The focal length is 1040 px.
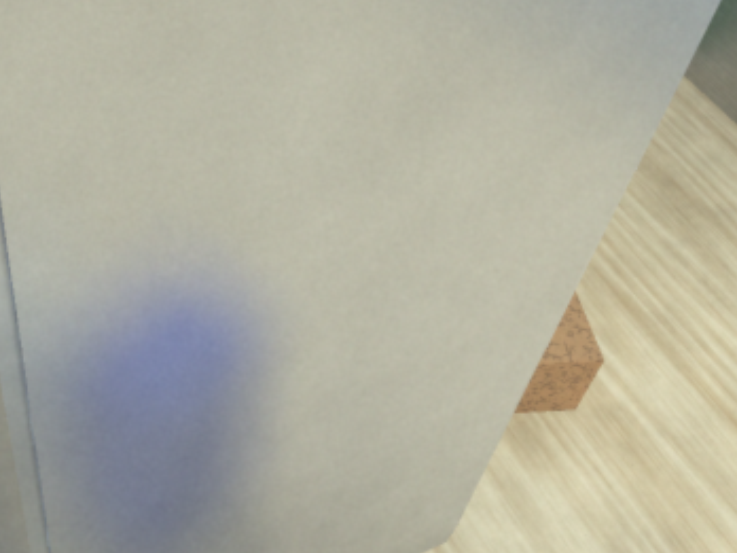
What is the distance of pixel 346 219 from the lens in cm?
35.4

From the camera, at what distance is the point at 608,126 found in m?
0.40

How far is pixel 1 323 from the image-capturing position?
0.985 ft

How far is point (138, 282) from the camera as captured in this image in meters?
0.32

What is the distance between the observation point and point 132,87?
0.26 meters

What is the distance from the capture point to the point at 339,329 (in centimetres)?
40.3

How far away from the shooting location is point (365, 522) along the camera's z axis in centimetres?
56.5

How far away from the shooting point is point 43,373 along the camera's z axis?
1.058ft
